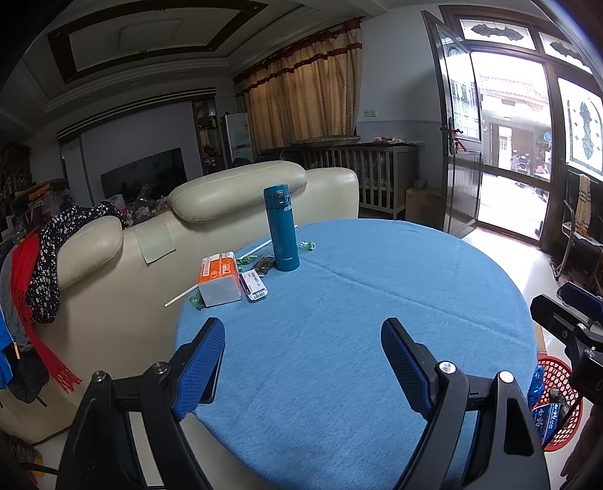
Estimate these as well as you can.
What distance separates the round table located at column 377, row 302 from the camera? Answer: around 466 millimeters
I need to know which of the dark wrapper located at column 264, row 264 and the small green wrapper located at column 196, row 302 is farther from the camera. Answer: the dark wrapper
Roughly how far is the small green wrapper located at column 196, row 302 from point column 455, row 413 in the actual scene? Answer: around 567 millimeters
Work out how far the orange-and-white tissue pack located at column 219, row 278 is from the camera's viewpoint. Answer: around 484 millimeters
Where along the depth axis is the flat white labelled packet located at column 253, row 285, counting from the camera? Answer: around 543 millimeters
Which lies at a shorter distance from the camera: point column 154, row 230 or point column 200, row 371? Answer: point column 200, row 371
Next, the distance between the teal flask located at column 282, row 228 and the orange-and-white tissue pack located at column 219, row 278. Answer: around 192 millimeters
